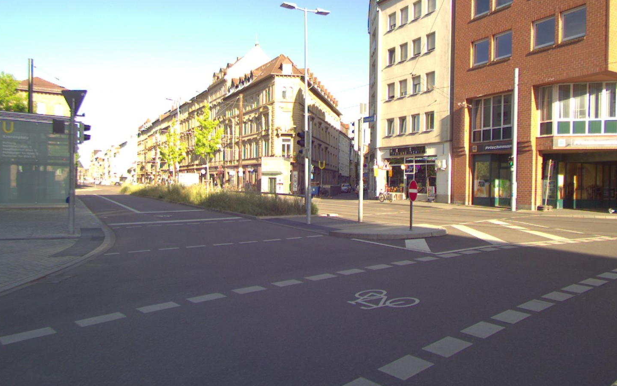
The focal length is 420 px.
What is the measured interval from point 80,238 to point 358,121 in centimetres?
1026

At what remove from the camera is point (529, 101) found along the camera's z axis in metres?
26.8

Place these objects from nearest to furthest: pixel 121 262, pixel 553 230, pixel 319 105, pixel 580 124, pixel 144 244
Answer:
pixel 121 262, pixel 144 244, pixel 553 230, pixel 580 124, pixel 319 105

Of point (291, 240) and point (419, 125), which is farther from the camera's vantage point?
point (419, 125)

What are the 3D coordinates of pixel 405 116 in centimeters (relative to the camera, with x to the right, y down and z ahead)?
(802, -615, 3591)

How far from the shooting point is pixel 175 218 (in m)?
18.3

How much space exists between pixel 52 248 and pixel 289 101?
4820 centimetres

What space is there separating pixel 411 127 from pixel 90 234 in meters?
27.7

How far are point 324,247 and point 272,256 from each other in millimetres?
1628

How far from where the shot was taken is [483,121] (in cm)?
3073

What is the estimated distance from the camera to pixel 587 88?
28016 millimetres

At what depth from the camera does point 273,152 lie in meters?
56.4

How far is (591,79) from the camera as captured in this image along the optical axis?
25.6 meters

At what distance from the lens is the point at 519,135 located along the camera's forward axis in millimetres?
26547

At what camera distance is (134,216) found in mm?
19425

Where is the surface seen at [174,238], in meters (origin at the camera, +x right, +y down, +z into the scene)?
(-3.92, 1.28, 12.08)

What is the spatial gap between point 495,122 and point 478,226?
650 inches

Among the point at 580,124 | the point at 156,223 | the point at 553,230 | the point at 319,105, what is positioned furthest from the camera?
the point at 319,105

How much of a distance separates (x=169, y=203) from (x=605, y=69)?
2652 centimetres

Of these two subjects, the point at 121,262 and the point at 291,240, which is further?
the point at 291,240

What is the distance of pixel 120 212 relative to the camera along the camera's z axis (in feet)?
70.3

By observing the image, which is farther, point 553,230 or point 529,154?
point 529,154

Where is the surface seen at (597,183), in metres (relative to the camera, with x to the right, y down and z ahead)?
(19.96, -0.66, 31.10)
